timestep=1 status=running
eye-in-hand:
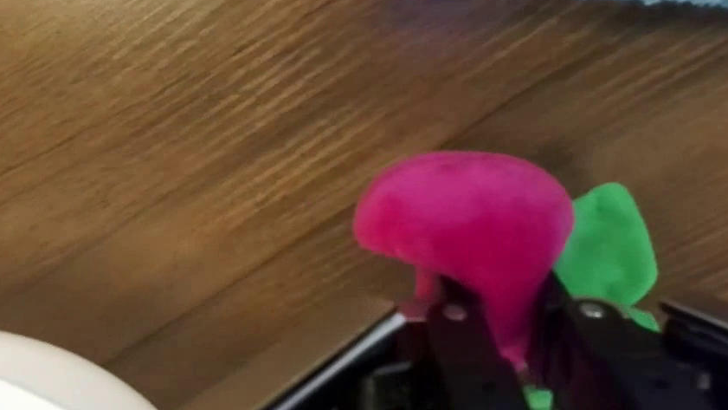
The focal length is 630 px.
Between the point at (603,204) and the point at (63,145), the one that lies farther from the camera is the point at (63,145).
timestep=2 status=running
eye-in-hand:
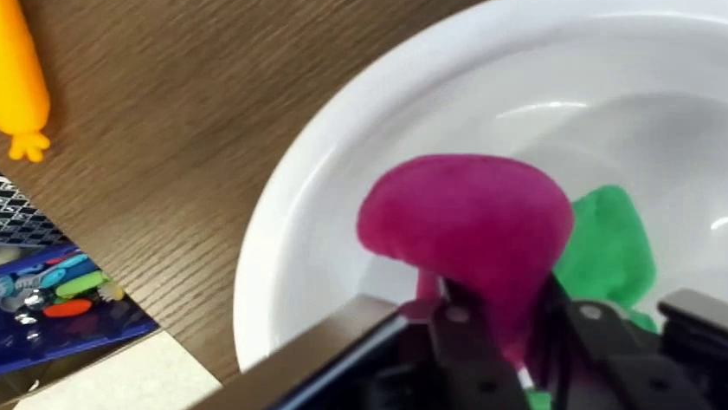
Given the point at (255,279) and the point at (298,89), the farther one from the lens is the point at (298,89).
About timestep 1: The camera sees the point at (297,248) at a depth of 20.3 cm.
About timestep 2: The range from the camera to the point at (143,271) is 26.9 cm.
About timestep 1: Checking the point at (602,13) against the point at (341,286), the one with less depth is the point at (602,13).
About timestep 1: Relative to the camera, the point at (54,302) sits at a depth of 21.4 cm.
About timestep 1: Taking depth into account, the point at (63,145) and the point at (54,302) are 5.5 cm apart.
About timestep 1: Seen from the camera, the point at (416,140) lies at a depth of 18.9 cm.
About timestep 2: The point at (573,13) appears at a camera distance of 14.5 cm.
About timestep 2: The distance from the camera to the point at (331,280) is 22.3 cm.
